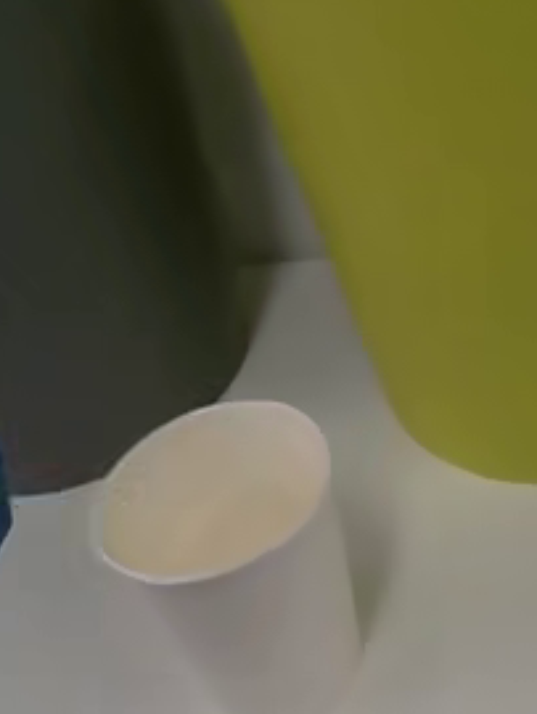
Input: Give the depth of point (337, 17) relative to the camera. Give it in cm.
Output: About 28.2 cm.
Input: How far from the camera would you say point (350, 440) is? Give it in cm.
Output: About 44.2 cm.
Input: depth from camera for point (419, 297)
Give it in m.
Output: About 0.353 m.
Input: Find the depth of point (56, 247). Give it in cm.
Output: About 40.8 cm.
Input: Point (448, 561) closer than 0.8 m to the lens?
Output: Yep.
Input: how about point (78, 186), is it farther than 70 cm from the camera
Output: Nope.
